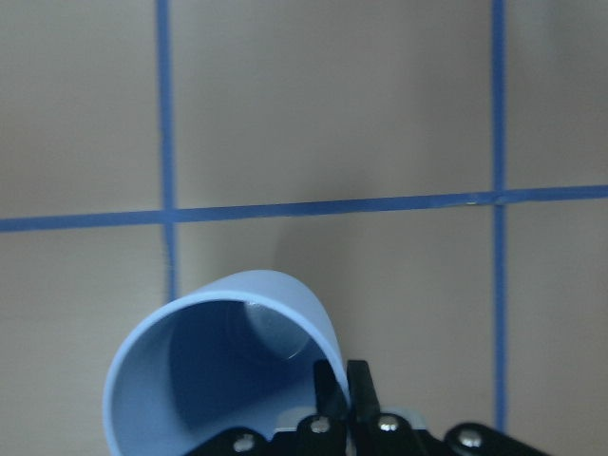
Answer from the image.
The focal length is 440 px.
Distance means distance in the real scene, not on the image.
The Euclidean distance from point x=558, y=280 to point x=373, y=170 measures 16 centimeters.
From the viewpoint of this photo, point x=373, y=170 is 33 centimeters away.
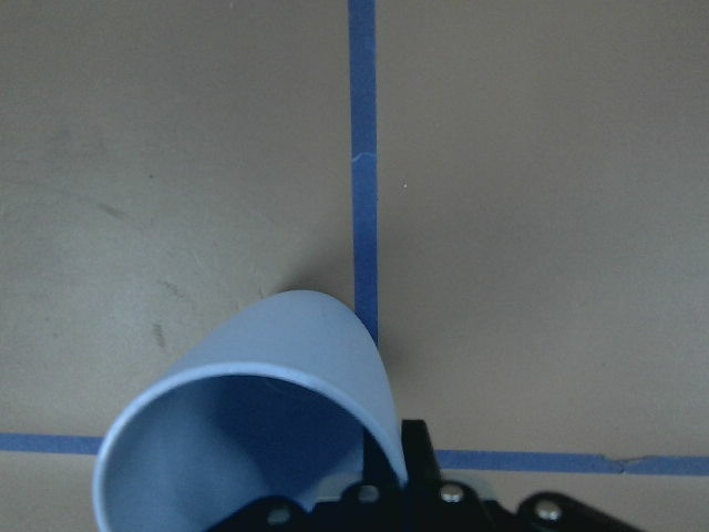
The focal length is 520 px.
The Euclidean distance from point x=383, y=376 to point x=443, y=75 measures 11 centimeters.
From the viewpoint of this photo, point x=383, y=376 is 18 centimeters away.
